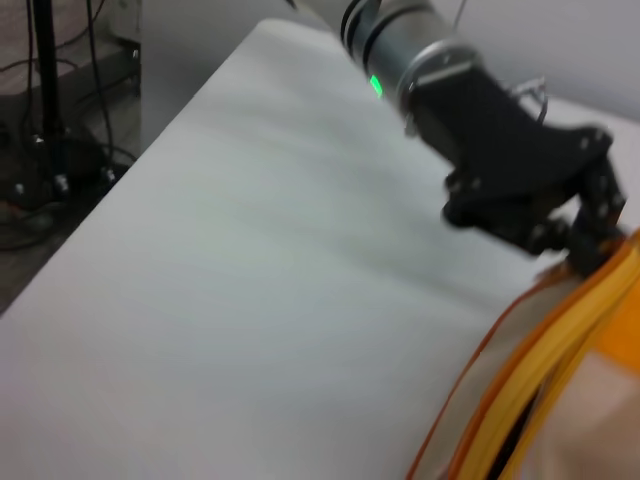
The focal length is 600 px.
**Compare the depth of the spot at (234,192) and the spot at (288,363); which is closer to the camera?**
The spot at (288,363)

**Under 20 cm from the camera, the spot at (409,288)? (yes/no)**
No

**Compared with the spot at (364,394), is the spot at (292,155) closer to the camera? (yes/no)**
No

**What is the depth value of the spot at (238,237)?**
43.3 cm

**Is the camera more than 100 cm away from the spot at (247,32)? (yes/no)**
No

